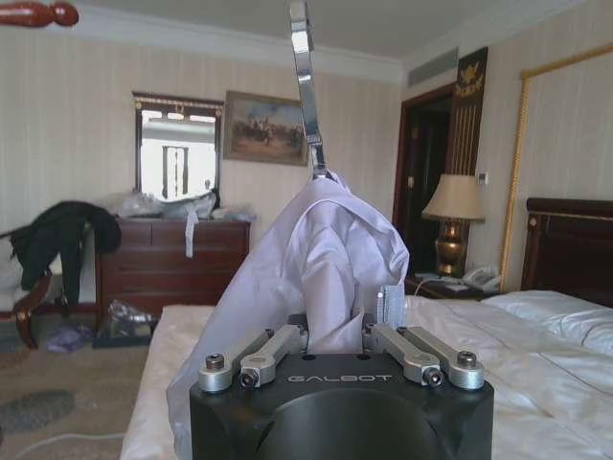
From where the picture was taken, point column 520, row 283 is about 244 centimetres away.
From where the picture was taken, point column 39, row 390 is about 208 centimetres away.
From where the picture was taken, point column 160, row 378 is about 108 centimetres away.
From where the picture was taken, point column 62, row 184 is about 315 centimetres away.
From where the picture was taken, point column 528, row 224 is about 230 centimetres away.
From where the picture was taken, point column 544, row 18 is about 232 centimetres away.
